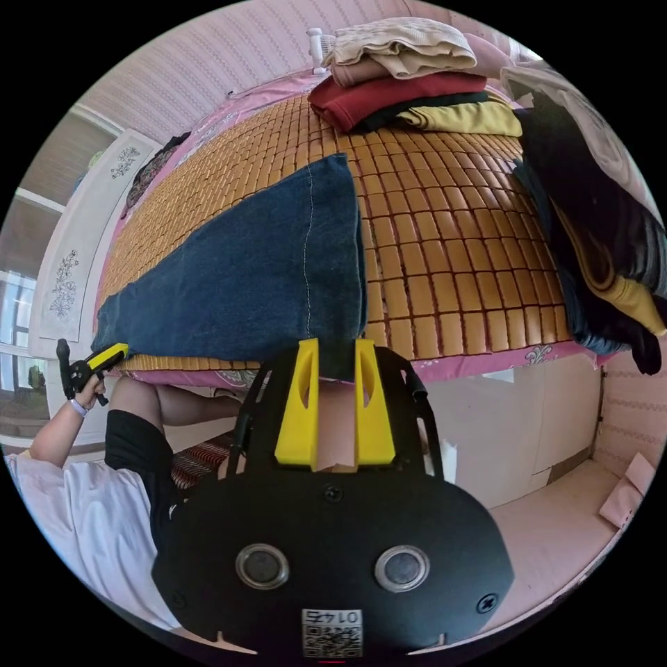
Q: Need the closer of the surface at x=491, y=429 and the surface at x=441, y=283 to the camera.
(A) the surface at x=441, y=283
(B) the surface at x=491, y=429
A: (A) the surface at x=441, y=283
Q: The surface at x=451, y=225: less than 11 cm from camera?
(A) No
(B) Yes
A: (A) No
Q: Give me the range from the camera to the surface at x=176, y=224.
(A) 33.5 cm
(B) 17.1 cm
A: (A) 33.5 cm
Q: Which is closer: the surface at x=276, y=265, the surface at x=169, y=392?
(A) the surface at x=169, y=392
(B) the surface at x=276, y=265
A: (B) the surface at x=276, y=265
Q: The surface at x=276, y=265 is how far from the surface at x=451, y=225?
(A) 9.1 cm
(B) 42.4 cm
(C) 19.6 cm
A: (C) 19.6 cm
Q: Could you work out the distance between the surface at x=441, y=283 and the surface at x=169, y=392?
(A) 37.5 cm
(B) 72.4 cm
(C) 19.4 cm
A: (B) 72.4 cm
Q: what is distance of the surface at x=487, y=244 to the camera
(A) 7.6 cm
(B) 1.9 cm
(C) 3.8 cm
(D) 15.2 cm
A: (D) 15.2 cm
